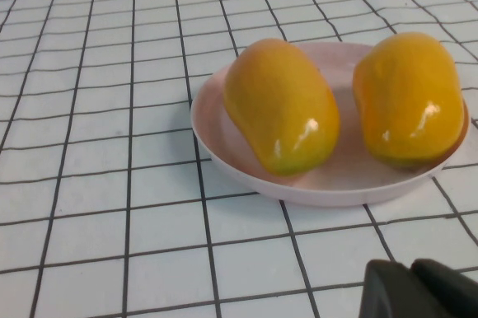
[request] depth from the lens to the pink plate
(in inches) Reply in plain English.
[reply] Maybe 12.0 inches.
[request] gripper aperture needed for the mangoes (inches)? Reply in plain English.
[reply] Something like 2.4 inches.
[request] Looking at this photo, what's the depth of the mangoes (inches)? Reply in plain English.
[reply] About 11.7 inches from the camera.
